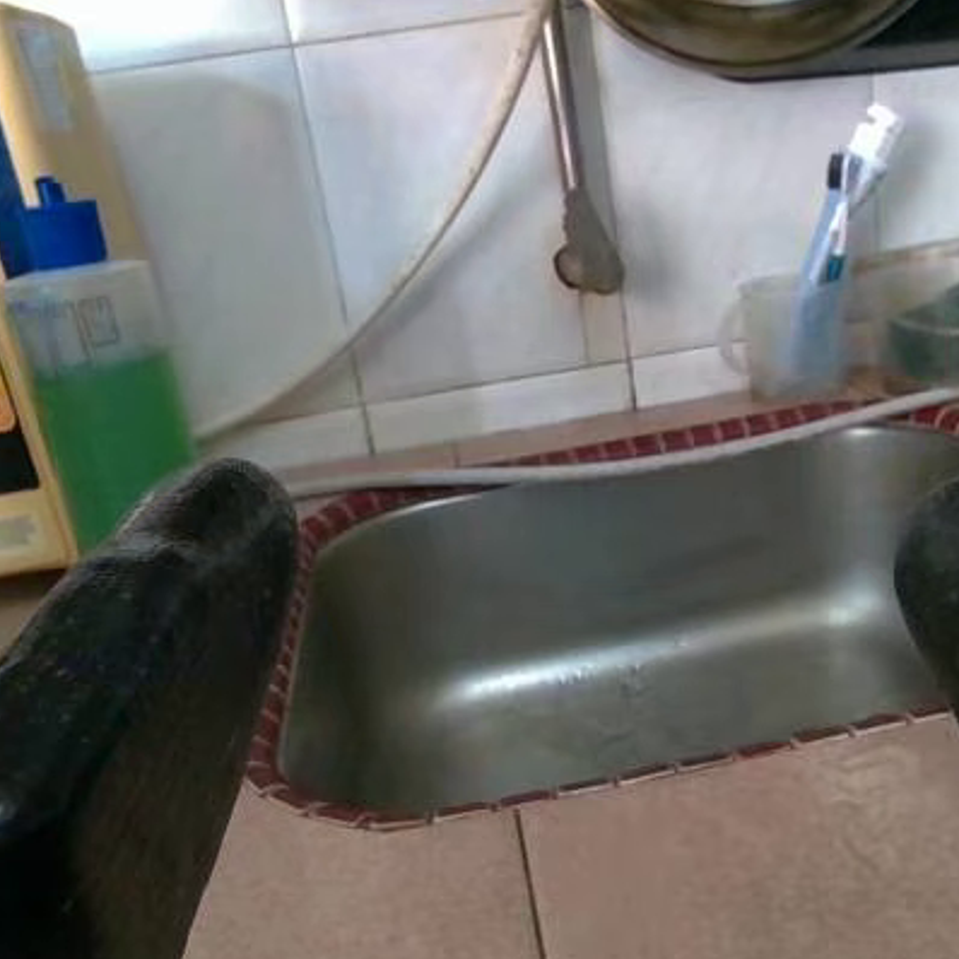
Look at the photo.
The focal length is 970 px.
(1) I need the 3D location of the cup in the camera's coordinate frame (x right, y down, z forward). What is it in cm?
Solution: (18.3, -7.5, 64.6)
